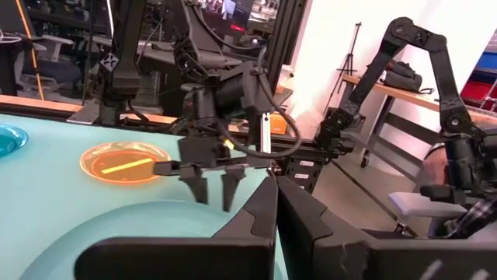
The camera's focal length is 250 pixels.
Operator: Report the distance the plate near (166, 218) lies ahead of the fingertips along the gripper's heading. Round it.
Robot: About 19 cm
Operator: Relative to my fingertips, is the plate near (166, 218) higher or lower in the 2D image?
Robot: Lower
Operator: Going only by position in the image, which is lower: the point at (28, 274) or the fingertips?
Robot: The point at (28, 274)
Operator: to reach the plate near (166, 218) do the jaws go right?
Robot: Nope
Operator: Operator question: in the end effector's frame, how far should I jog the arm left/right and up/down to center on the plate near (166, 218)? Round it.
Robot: 13 cm left; 16 cm down
